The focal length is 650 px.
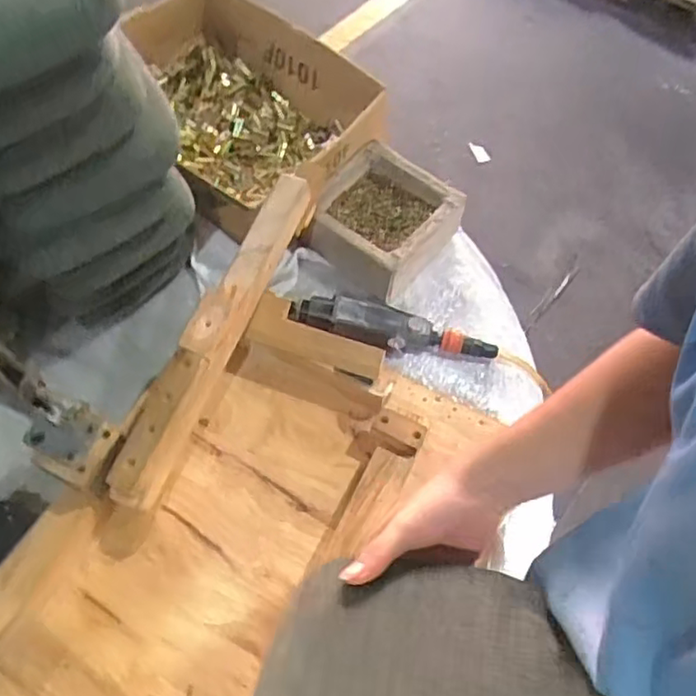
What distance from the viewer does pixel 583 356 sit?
172.2 centimetres

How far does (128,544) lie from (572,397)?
49.1 centimetres

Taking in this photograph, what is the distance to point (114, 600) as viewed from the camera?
0.665 metres

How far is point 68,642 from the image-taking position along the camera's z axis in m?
0.639

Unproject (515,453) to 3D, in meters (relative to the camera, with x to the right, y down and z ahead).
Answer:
(0.128, 0.081, 0.488)

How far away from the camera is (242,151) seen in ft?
3.396

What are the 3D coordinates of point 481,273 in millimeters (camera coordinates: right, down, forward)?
(187, -104, 911)

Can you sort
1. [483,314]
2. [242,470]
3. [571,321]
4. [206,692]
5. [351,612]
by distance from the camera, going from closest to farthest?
1. [351,612]
2. [206,692]
3. [242,470]
4. [483,314]
5. [571,321]

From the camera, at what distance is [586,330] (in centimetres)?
173.6

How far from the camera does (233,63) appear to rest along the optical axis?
1.149m

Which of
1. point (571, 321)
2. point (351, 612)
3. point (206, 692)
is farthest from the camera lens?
point (571, 321)

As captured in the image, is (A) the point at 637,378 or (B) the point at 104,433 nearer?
(A) the point at 637,378

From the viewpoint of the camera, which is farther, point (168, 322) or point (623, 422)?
point (168, 322)

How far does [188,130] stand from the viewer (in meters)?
1.031

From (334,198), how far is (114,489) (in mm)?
488

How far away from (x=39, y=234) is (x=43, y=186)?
0.204ft

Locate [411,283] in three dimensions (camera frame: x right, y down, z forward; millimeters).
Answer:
(85, -85, 869)

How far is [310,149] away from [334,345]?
1.344 ft

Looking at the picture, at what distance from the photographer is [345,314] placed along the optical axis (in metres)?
0.828

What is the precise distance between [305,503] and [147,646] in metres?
0.219

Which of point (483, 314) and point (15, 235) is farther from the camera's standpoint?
point (483, 314)

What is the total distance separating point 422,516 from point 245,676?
0.298 metres

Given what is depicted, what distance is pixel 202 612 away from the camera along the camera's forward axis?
26.06 inches
